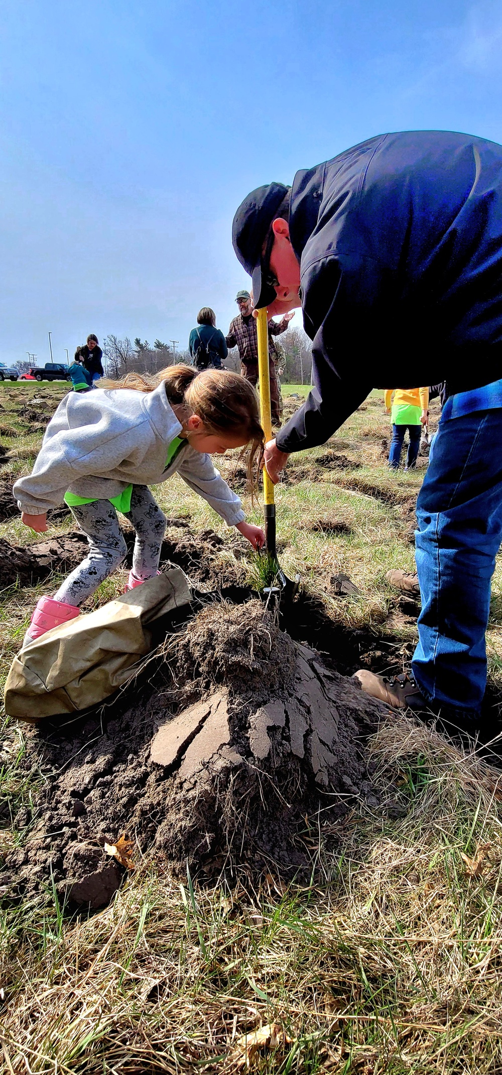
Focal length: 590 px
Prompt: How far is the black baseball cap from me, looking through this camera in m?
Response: approx. 1.19 m

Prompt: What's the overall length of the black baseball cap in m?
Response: approx. 0.24 m

